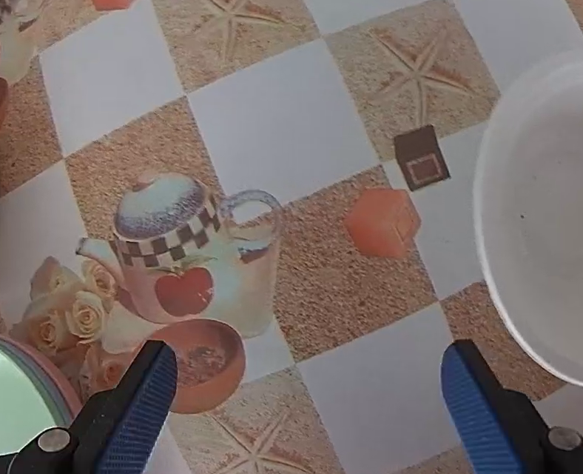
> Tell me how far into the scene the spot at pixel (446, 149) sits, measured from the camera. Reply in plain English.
Along the camera's viewing axis, the spot at pixel (446, 149) is 20.1 cm out.
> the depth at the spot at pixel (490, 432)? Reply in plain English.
The camera is separated from the spot at pixel (490, 432) by 7.7 cm.
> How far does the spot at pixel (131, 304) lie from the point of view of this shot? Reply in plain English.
The spot at pixel (131, 304) appears at a camera distance of 20.4 cm.
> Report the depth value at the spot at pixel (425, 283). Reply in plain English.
The spot at pixel (425, 283) appears at a camera distance of 20.2 cm.
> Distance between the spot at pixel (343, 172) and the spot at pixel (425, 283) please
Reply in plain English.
A straight line from the spot at pixel (343, 172) to the spot at pixel (425, 283) would be 6.2 cm long.
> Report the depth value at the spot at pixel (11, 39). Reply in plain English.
The camera is separated from the spot at pixel (11, 39) by 20.7 cm.
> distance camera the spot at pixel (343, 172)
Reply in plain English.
Looking through the camera, the spot at pixel (343, 172) is about 20.2 cm away.
